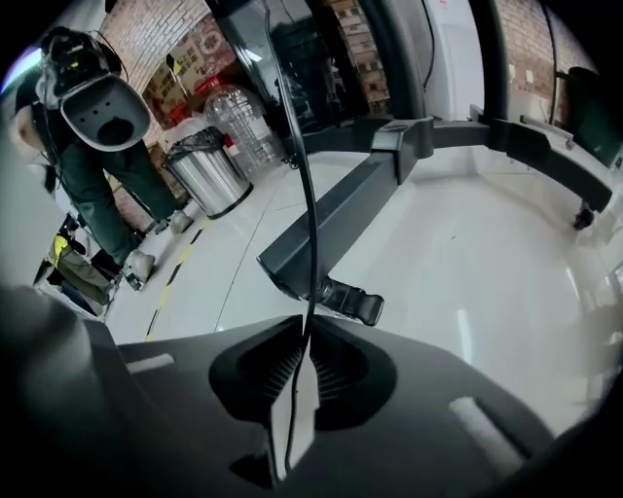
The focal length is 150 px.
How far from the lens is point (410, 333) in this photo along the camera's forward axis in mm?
130

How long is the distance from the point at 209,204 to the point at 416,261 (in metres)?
0.633

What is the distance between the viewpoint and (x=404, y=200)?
0.813 feet

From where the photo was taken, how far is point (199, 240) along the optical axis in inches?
18.31

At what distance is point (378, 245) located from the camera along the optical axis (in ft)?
0.700

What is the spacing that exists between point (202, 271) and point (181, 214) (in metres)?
0.533

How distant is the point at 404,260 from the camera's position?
0.604 ft

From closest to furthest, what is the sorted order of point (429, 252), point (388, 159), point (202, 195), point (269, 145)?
point (388, 159), point (429, 252), point (202, 195), point (269, 145)

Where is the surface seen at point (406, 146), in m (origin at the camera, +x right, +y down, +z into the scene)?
(0.107, -0.110, 0.128)

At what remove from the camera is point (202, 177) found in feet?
1.351

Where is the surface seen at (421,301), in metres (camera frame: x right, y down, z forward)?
(0.132, 0.067, 0.145)

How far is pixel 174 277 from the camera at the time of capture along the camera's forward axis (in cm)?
37.8

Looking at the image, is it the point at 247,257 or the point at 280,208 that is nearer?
the point at 247,257

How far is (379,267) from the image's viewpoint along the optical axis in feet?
0.630

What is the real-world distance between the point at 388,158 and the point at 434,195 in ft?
0.645

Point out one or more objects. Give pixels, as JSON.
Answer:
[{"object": "cable", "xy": [310, 215]}]

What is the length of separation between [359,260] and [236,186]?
515mm

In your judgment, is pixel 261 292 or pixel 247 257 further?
pixel 247 257
